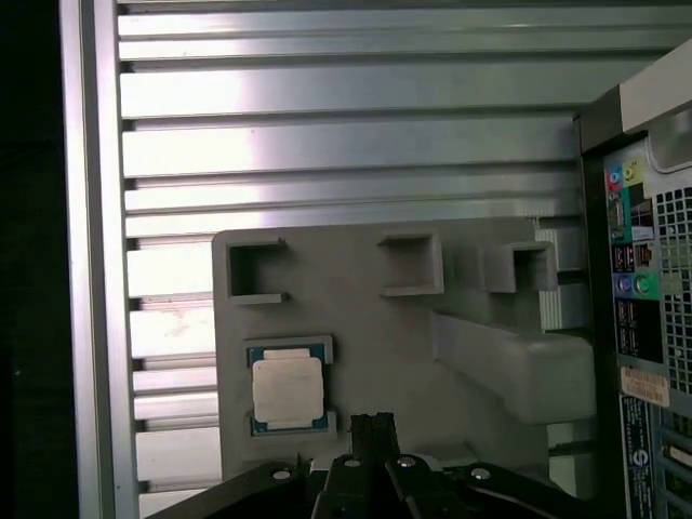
### what depth is the cpu at
26.3 centimetres

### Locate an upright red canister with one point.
not in the image

### Report the depth value at the tray at (380, 314).
28.3 centimetres

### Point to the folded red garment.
not in this picture

